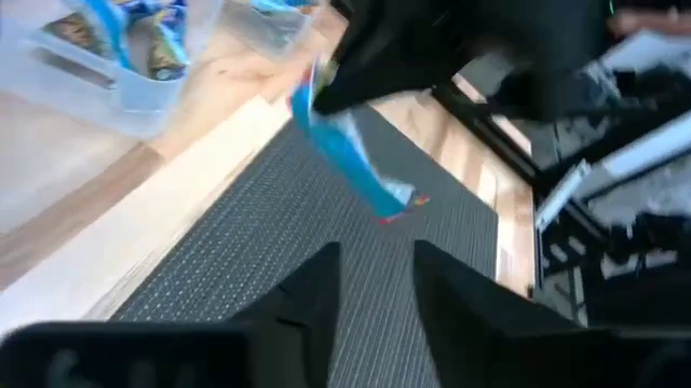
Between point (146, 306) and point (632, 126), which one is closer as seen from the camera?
point (146, 306)

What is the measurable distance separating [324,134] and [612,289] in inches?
107.54

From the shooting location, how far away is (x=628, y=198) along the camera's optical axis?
2487mm

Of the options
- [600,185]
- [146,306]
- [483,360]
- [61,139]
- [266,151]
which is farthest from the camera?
[600,185]

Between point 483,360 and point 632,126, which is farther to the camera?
point 632,126

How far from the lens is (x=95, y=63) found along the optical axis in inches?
9.26

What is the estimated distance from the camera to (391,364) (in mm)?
333

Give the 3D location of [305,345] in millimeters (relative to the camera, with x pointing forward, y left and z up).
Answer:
(55, 7, -23)

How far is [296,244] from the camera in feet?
1.119

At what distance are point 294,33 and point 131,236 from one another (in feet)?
1.091

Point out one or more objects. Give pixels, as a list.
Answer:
- blue-wrapped granola bar [351, 162]

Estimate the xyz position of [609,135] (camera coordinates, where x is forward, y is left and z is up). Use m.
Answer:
(0.613, -0.463, 0.111)

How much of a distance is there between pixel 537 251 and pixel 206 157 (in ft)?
1.806

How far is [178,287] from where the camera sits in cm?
26.5

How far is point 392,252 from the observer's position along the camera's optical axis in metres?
0.408

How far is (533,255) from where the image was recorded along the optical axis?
58.8cm

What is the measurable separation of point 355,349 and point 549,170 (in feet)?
1.908

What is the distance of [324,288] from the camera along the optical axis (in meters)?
0.073
